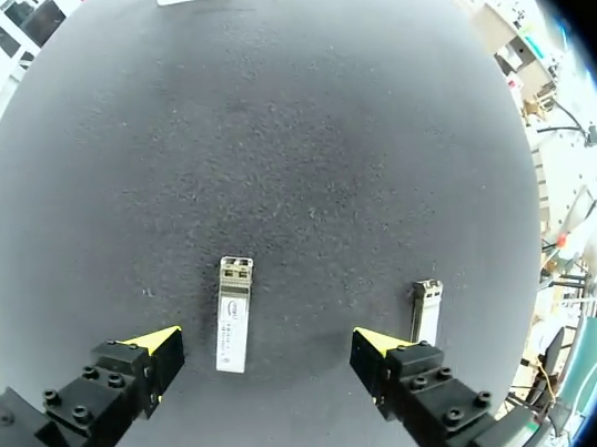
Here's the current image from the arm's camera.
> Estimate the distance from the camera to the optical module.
9.9 cm.
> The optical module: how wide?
1.4 cm.
